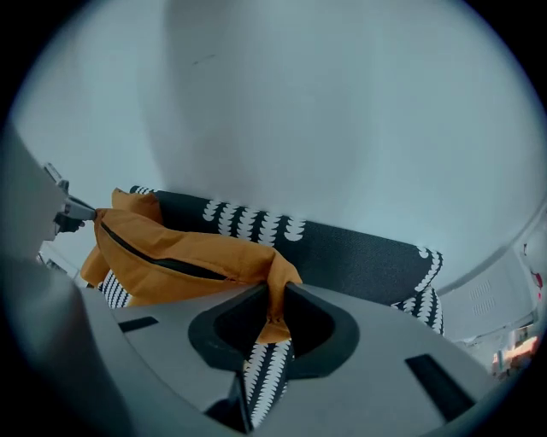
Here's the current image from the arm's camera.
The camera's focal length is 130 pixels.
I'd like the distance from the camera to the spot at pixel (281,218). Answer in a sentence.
The depth is 0.344 meters.
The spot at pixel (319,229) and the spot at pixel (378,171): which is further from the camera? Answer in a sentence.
That's the spot at pixel (319,229).
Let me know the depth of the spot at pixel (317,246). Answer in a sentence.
The camera is 0.314 meters from the spot at pixel (317,246).
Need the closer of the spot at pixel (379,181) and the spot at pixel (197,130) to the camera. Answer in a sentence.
The spot at pixel (379,181) is in front.
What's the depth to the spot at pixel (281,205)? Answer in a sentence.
That's 0.335 meters.
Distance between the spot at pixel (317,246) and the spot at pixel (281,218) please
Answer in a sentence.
They're about 0.119 meters apart.
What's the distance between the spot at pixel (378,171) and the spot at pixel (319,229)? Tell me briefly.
Roughly 0.186 meters in a straight line.
